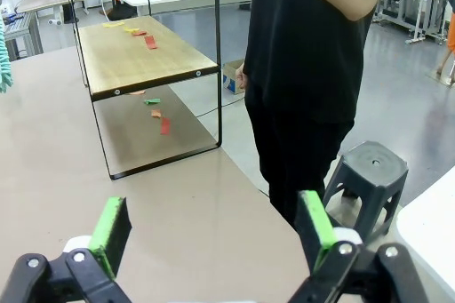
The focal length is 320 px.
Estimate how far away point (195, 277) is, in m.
0.357
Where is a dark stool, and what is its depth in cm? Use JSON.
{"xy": [369, 171], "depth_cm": 106.1}
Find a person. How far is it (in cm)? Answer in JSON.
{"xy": [320, 17], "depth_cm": 53.3}
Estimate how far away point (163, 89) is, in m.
0.803
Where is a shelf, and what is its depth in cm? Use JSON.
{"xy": [152, 66], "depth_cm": 52.0}
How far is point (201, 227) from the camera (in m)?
0.428
